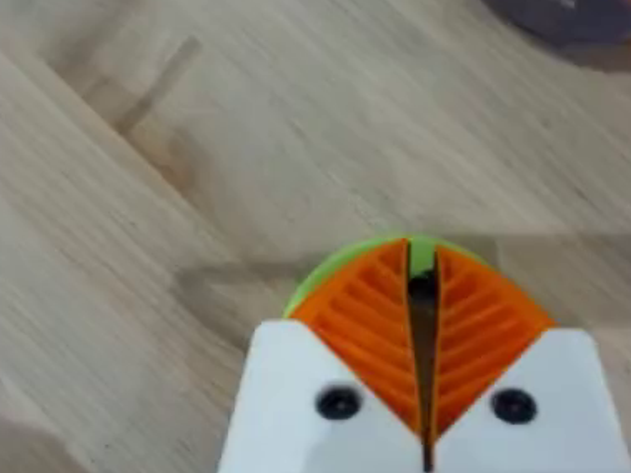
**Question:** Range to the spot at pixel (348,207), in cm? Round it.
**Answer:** 23

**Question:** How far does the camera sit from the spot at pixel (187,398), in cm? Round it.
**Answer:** 23

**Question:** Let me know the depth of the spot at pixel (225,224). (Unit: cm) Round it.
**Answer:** 23

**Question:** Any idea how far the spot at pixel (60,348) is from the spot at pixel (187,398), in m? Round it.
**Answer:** 0.05

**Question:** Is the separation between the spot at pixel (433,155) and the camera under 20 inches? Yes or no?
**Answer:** yes

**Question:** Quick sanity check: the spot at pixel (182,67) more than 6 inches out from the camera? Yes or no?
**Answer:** yes

